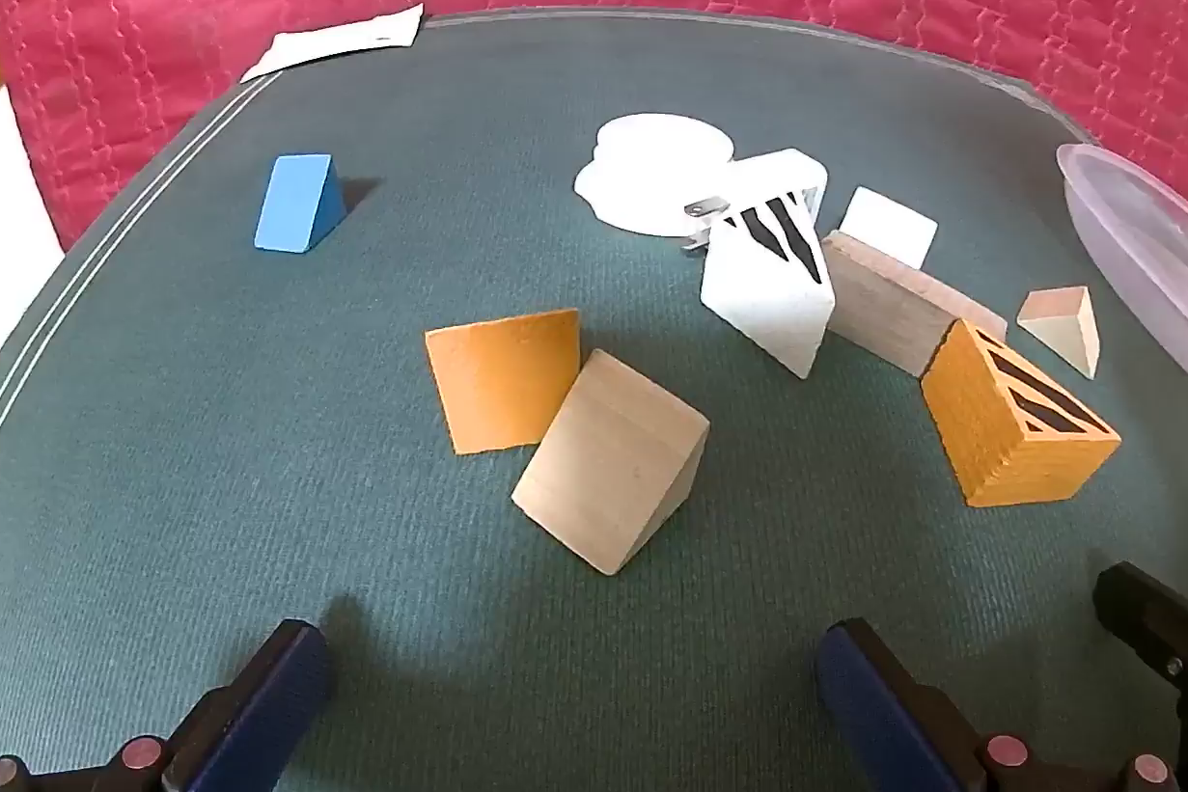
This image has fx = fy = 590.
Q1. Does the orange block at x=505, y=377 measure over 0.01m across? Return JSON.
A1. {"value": true}

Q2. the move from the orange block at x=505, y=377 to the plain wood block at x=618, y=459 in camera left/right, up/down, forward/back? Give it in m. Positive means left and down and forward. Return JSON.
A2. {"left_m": -0.023, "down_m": 0.017, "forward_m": -0.007}

